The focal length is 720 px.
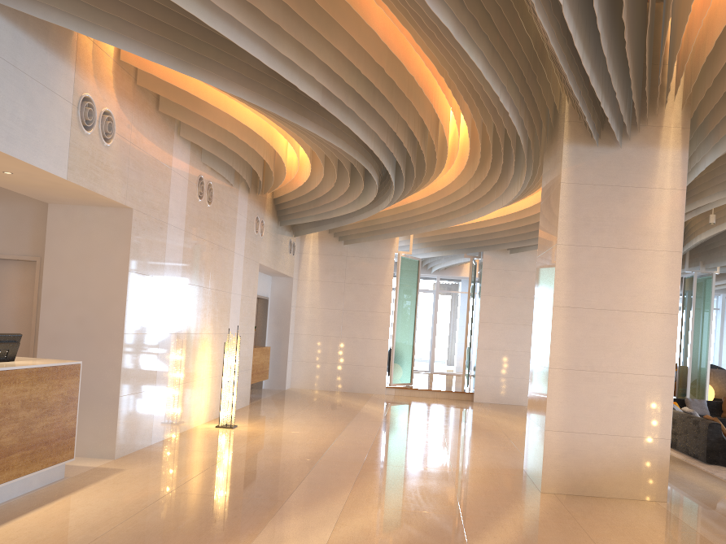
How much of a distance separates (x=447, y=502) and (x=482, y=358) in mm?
10421

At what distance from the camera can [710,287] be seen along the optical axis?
1676 cm

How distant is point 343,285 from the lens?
1732cm

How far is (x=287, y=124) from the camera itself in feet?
27.1

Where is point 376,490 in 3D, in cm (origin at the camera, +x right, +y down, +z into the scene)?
(13, 206, 669)

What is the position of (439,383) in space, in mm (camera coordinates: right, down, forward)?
(2081, 3017, 19311)

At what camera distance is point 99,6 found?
5.37m

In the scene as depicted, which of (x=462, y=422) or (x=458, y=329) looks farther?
(x=458, y=329)

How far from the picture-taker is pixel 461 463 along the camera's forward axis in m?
8.38

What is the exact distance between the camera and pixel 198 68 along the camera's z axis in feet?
20.4

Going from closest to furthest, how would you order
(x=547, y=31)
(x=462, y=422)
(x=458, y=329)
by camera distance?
(x=547, y=31)
(x=462, y=422)
(x=458, y=329)

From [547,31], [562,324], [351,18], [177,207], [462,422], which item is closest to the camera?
[547,31]

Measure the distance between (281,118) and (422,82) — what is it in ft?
5.10

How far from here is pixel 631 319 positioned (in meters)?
7.10

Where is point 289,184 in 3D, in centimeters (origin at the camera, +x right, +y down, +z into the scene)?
(-134, -160, 1339)

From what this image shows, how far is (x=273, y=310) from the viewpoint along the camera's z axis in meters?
16.8

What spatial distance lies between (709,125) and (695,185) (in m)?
2.90

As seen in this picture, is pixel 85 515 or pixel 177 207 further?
pixel 177 207

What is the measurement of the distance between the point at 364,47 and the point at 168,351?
4615 millimetres

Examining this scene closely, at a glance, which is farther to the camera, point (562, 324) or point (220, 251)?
point (220, 251)

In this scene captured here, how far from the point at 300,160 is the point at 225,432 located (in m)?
5.18

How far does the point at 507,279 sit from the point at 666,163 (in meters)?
9.61

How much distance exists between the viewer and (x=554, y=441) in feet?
23.2
